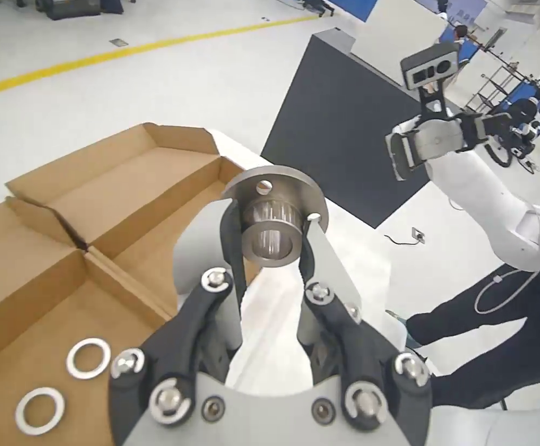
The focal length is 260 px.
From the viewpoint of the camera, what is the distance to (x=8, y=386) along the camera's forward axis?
27.5 centimetres

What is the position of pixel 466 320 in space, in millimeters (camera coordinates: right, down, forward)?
(840, 417, 1069)

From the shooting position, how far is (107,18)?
89.11 inches

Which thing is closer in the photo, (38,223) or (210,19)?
(38,223)

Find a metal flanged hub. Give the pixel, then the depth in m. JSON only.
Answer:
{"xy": [276, 209], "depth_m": 0.125}

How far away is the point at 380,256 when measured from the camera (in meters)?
0.645

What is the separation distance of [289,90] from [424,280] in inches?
60.95

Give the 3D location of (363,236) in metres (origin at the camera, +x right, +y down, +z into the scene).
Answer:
(0.241, 0.034, 0.670)

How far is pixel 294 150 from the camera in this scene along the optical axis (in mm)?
1285

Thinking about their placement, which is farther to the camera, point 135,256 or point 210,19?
point 210,19

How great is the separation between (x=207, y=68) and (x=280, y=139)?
164.0 centimetres

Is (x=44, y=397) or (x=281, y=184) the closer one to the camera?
(x=281, y=184)

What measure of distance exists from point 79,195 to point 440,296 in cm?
208.3

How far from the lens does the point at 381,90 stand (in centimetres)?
96.2

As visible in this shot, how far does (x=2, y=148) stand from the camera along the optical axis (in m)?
1.182

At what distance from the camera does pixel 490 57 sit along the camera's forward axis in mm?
4984

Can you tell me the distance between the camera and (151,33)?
94.06 inches

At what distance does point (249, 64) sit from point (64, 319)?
306.5 cm
